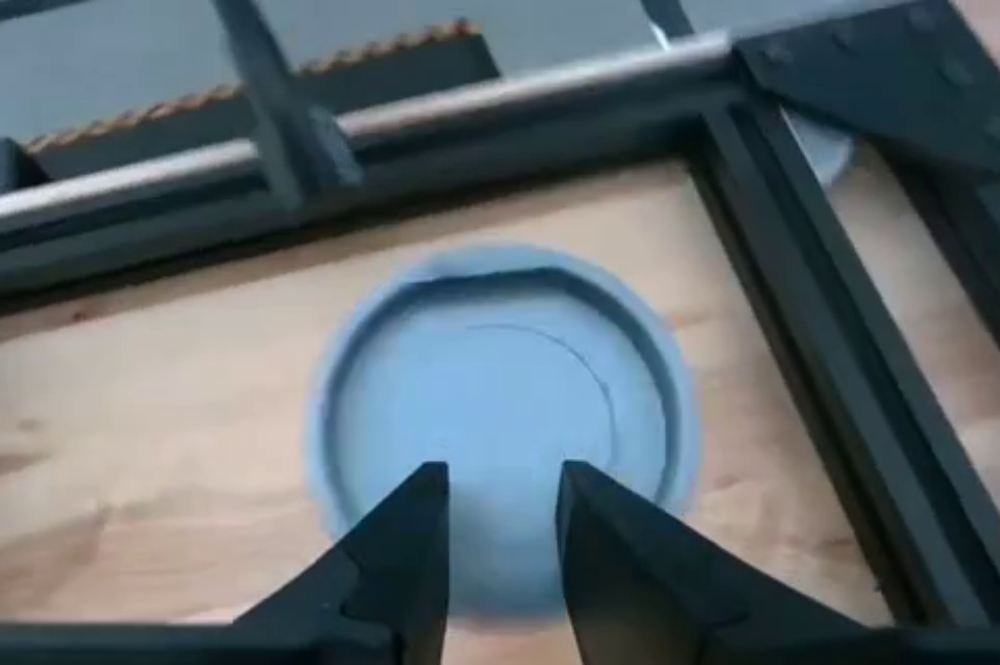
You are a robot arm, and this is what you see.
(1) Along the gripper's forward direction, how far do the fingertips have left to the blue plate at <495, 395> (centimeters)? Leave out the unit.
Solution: 2.5
